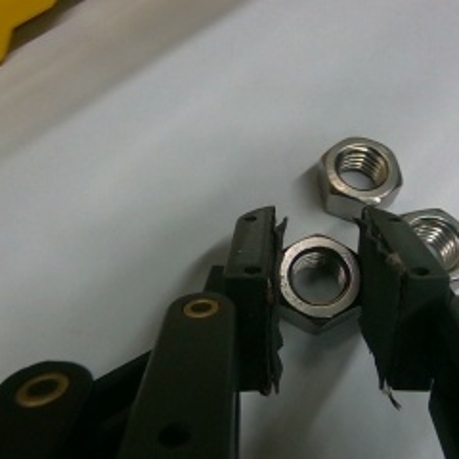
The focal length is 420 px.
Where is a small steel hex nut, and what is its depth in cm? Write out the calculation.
Pixel: (358, 155)
Edges: (322, 190), (394, 161)
Span in pixels = sqrt((394 - 322)**2 + (190 - 161)**2) = 78 px
True span ~ 2.2 cm
Depth = focal length * true span / span in pixels = 420 * 2.2 / 78 = 11.8 cm
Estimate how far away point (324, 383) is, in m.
0.10
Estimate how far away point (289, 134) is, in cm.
13.2
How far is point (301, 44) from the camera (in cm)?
15.0
